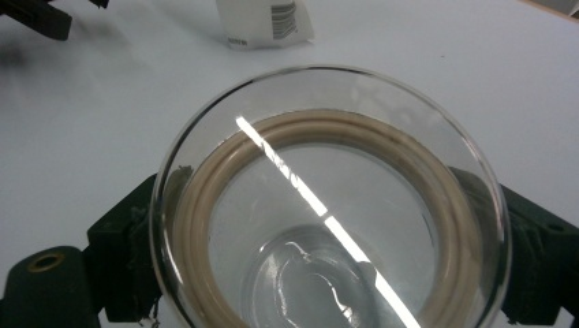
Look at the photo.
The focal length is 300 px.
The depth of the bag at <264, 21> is 0.25 m.
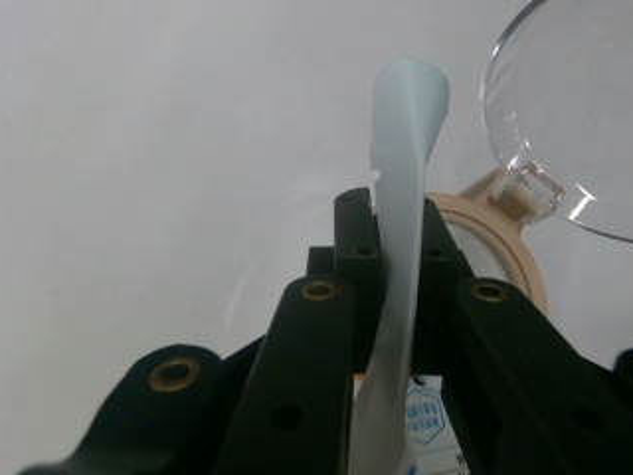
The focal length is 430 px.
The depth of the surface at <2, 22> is 0.25 m.
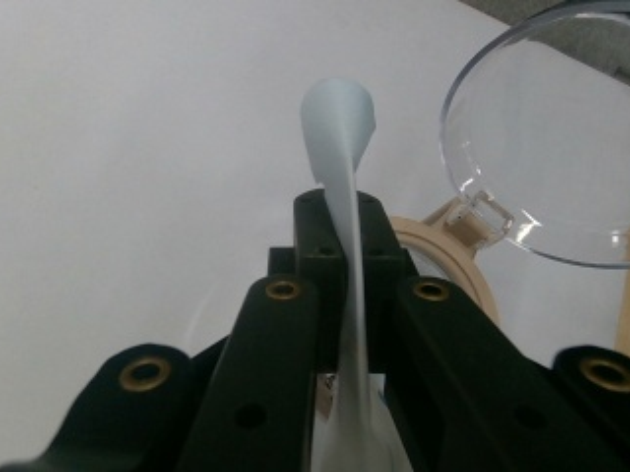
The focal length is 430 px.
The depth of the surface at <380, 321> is 0.09 m.
